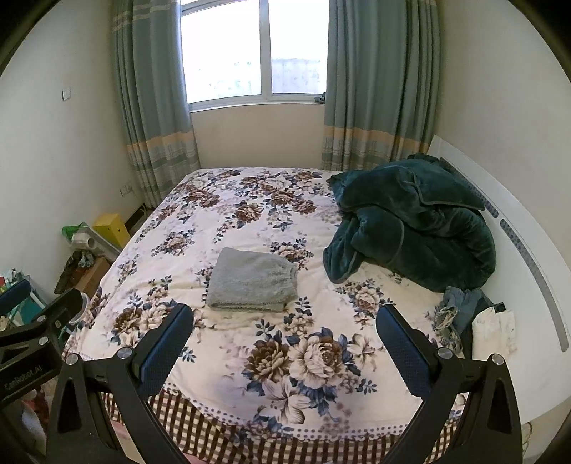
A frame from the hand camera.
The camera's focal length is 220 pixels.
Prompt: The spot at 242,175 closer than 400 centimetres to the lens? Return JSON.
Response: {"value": true}

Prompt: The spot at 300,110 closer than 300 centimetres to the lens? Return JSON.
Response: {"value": true}

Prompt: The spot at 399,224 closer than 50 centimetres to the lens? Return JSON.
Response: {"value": false}

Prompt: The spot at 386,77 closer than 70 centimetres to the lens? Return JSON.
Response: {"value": false}

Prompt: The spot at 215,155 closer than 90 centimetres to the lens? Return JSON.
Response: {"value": false}

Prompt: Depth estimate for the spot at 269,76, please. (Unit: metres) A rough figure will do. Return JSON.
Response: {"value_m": 1.48}

